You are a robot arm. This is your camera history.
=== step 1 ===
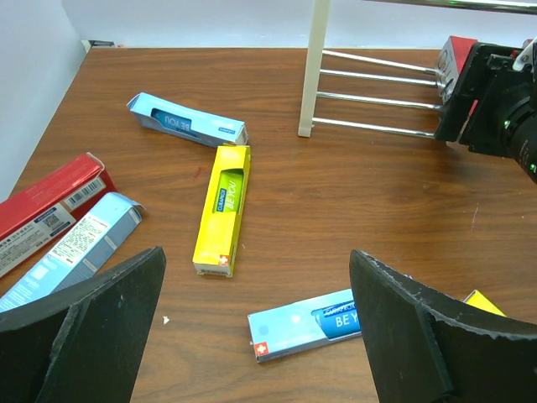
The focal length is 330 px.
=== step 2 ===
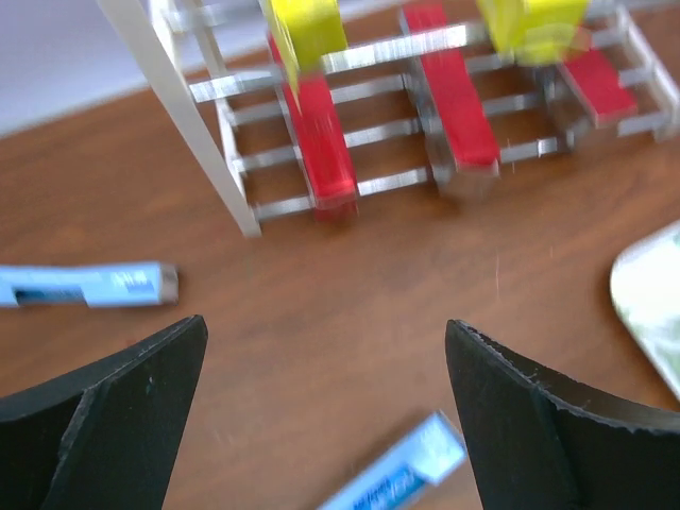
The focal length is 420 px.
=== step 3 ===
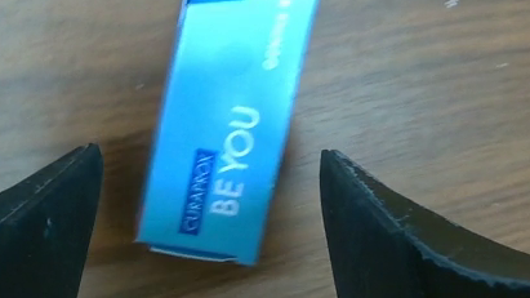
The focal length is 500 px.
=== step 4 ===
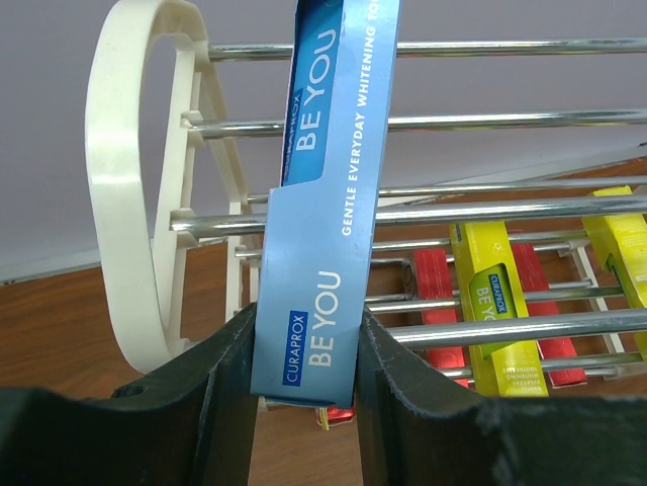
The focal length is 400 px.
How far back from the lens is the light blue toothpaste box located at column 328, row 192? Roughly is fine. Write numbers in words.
twelve centimetres
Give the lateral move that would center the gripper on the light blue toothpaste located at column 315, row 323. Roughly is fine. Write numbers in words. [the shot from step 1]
right five centimetres
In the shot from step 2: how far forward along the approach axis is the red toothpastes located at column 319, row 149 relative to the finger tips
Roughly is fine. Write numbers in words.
twenty-two centimetres
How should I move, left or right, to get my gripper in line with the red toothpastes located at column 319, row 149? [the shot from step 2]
left
